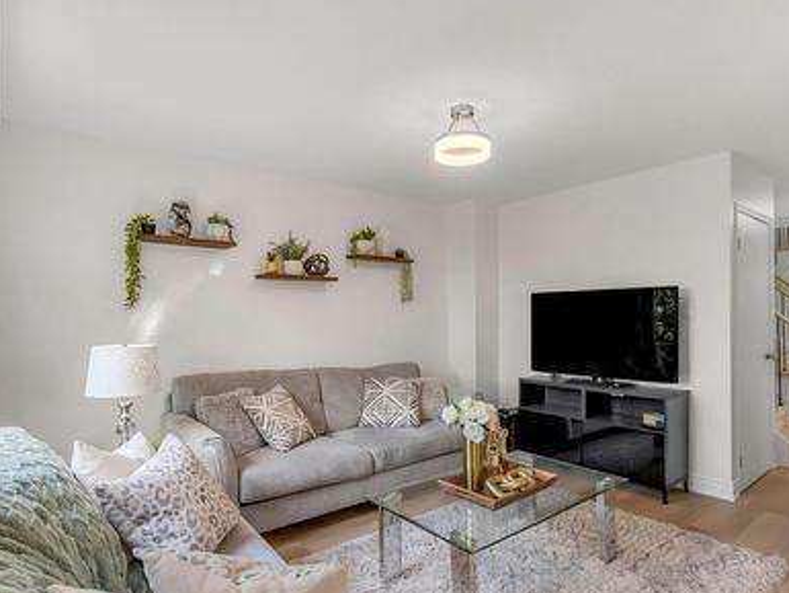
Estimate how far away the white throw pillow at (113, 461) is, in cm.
183.4
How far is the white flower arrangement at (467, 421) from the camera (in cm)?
235.5
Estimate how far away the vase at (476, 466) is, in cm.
238.9
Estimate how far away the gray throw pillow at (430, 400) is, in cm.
388.7
